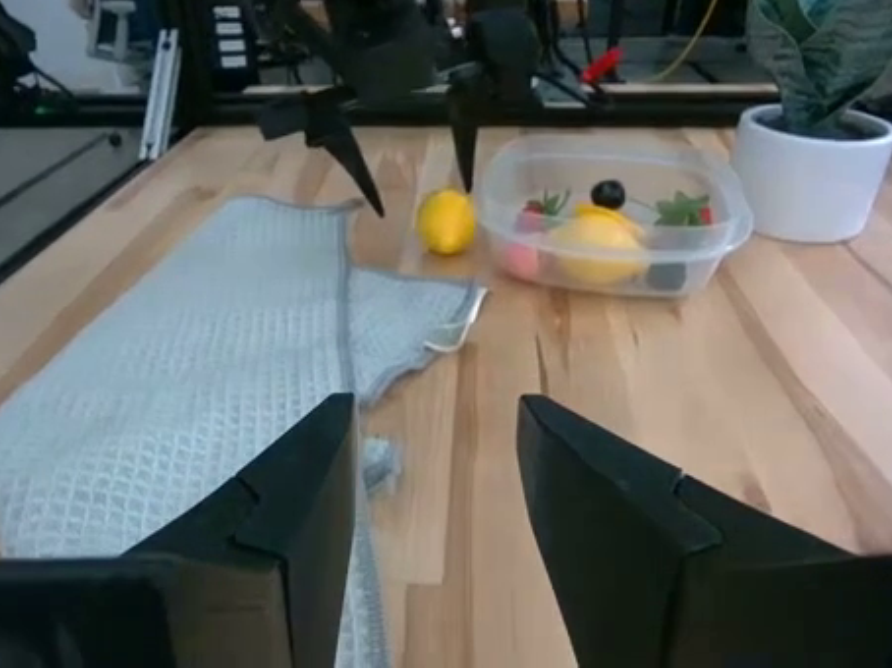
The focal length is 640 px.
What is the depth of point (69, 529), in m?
0.23
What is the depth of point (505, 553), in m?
0.24
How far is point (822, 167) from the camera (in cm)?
41.8
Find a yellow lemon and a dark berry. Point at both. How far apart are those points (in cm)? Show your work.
Yellow lemon: pixel (445, 213), depth ≈ 44.2 cm
Dark berry: pixel (615, 189), depth ≈ 46.0 cm
Gap in the image plane ≈ 12.6 cm
Depth gap = 46.0 − 44.2 = 1.8 cm
Straight-line distance = √(gap in the image plane² + depth gap²) = √(12.6² + 1.8²) = 12.7 cm
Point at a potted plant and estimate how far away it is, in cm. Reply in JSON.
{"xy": [837, 10], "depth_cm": 37.2}
